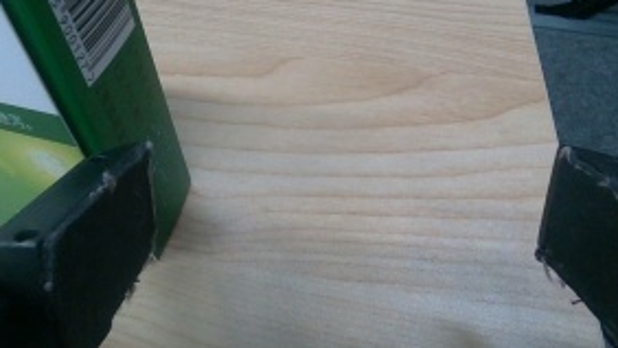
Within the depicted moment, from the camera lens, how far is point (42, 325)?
63 mm

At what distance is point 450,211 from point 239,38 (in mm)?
106

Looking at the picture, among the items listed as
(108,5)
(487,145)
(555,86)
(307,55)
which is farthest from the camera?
(555,86)

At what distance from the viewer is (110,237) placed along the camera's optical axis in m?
0.075

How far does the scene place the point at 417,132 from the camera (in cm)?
15.8

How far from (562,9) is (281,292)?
4.344ft

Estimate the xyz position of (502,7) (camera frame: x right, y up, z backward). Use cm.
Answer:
(8.4, 7.2, -20.2)

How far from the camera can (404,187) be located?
0.145 m

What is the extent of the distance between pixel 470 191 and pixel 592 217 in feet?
0.209

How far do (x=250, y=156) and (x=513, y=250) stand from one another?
0.081 metres

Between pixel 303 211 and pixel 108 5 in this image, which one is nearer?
pixel 108 5

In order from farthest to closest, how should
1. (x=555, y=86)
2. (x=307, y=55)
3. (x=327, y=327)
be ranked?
(x=555, y=86)
(x=307, y=55)
(x=327, y=327)

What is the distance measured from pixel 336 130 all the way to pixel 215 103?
0.044 metres

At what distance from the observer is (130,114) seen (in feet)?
0.337

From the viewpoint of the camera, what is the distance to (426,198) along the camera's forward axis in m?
0.142

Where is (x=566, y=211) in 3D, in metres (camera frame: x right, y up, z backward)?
(0.046, -0.007, -0.087)

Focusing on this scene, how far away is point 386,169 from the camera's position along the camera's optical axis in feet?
0.487

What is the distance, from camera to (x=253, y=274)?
0.127m

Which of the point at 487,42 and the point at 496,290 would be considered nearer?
the point at 496,290

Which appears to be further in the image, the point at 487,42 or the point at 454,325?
the point at 487,42

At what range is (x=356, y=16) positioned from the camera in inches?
7.76

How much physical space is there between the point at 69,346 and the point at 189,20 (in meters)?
0.157

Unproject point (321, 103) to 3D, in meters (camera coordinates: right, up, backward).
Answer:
(0.004, 0.025, -0.166)
